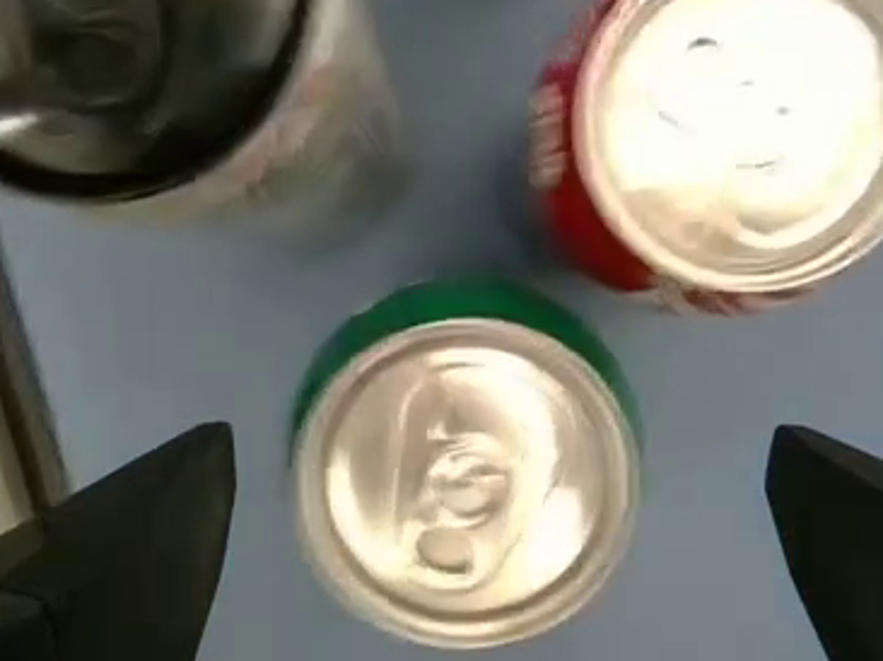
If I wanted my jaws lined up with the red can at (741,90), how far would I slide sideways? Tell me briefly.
Close to 3.5 cm right.
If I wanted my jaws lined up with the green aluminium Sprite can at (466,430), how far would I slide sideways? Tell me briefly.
Close to 0.6 cm left.
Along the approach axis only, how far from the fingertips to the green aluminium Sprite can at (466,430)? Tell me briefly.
1.2 cm ahead.
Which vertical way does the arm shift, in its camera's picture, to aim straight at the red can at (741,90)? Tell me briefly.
Needs to go up.
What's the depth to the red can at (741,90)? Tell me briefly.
Approximately 11.9 cm.
